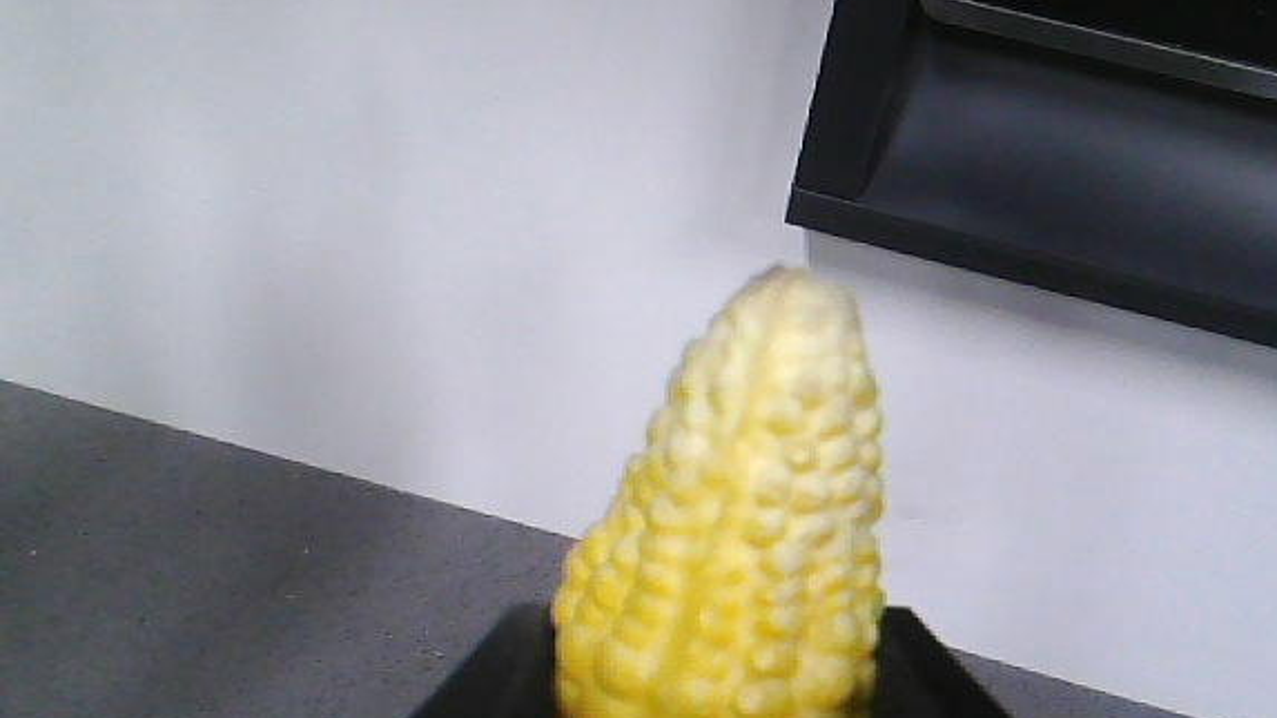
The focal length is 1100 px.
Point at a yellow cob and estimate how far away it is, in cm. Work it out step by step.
Position in the image: (720, 600)
Edges: (556, 619), (874, 634)
Apparent size = √((874 - 556)² + (634 - 619)²) = 318 px
Physical size ≈ 3.2 cm
Distance from the camera = focal length × physical size / apparent size = 1100 × 3.2 / 318 = 11.1 cm
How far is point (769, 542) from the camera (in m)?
0.106
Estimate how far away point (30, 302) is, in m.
0.811
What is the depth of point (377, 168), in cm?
69.9
